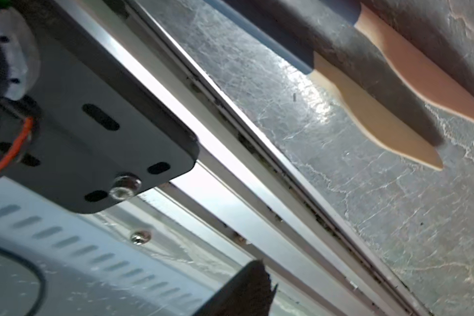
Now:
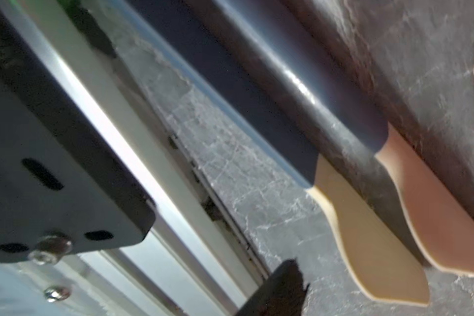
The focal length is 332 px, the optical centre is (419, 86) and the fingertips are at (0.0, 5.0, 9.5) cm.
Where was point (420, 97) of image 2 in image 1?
out of view
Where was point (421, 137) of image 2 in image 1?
[393, 14]
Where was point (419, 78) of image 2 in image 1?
out of view
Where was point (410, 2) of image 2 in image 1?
out of view
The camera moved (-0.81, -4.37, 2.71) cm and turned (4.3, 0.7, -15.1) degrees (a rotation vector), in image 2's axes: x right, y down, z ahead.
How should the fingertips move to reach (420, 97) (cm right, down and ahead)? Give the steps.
Match in image 1: out of view, so can't triangulate
Estimated depth: about 12.9 cm
Right of the camera = (x - centre x) * depth / focal length = (420 - 419) * 12.9 / 332 = 0.0 cm
Down from the camera = (y - centre y) * depth / focal length = (97 - 86) * 12.9 / 332 = 0.4 cm
From the fingertips = (right, down, depth) - fingertips = (0.0, 0.4, 12.9) - (0.0, 5.0, 9.5) = (0.0, -4.6, 3.4) cm
If I closed now, would that point be between the fingertips? no
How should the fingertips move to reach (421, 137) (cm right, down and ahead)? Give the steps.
Match in image 1: (393, 14)
Lens distortion: small, but non-square pixels can throw off triangulation
Estimated depth: about 14.0 cm
Right of the camera: about 0.1 cm
Down from the camera: about 2.0 cm
From the fingertips = (right, down, depth) - fingertips = (0.1, 2.0, 14.0) - (0.0, 5.0, 9.5) = (0.1, -3.0, 4.5) cm
If I closed now, would that point be between the fingertips? no
